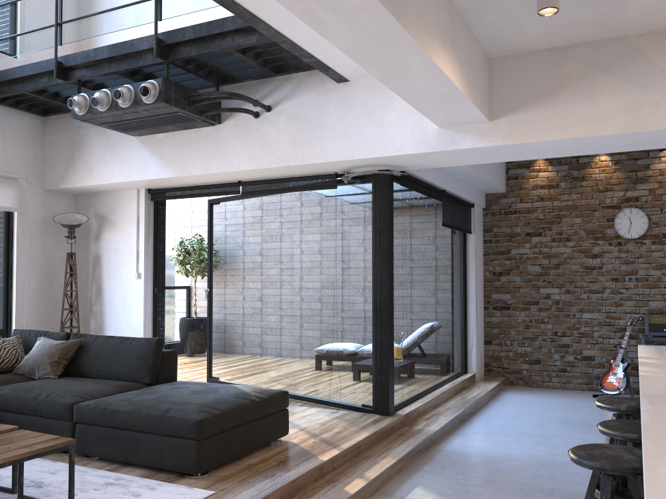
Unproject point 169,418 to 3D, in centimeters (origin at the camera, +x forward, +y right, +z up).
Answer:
(348, -94, -98)

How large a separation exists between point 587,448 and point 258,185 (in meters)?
3.84

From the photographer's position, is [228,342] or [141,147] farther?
[228,342]

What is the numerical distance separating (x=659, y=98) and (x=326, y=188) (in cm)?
261

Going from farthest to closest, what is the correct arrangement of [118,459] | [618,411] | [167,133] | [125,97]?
[167,133] → [125,97] → [118,459] → [618,411]

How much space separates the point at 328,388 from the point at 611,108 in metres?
3.25

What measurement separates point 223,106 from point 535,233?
4.24 metres

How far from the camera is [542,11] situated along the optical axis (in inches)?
123

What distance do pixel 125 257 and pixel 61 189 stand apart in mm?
943

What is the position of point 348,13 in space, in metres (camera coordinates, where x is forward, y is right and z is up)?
(2.51, 0.06, 0.97)

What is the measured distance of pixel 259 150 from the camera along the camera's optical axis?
5050 millimetres

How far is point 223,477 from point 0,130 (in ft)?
14.0

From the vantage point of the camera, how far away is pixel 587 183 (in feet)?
23.8

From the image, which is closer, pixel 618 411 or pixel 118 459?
pixel 618 411

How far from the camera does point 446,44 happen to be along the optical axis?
3.26 m

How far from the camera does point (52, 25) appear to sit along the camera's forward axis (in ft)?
16.8

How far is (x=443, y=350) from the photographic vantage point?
6.55 meters

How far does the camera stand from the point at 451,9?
3370 mm

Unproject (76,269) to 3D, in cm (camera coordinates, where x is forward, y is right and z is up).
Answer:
(652, -275, -22)

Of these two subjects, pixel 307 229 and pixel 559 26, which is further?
pixel 307 229

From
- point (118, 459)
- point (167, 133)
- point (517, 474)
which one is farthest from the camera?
point (167, 133)

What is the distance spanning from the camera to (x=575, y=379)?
23.6ft

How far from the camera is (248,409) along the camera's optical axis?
381 cm
